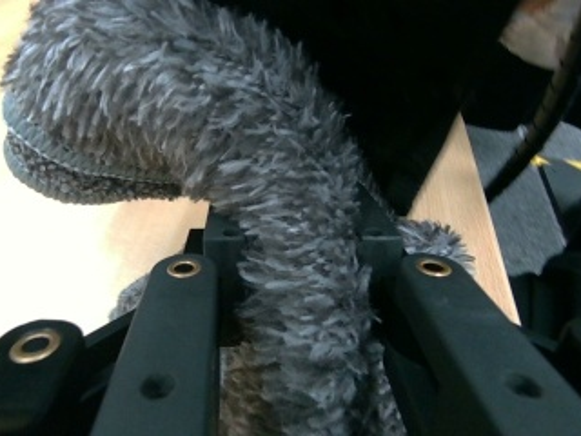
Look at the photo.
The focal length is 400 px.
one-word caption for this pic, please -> Fluffy
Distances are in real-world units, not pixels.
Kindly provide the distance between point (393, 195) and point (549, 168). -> 146.0 cm
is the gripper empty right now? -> No, something's between its jaws.
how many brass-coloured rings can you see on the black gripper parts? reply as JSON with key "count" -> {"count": 3}
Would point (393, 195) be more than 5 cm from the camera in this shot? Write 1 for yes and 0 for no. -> 1
